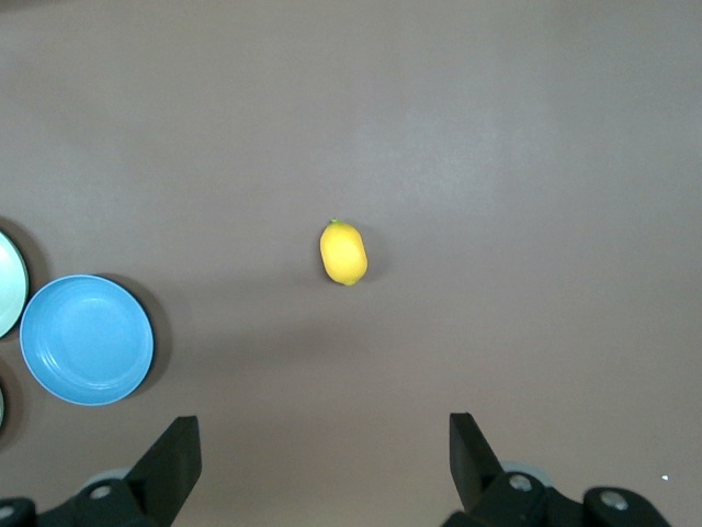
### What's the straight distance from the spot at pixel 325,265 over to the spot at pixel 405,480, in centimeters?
36.0 centimeters

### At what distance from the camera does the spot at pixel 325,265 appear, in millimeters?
579 millimeters

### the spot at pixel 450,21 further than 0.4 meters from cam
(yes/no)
yes

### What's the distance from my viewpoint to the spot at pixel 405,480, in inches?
25.6 inches

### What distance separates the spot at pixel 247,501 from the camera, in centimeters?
66.4 centimeters

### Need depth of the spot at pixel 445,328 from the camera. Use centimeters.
62.3 centimeters

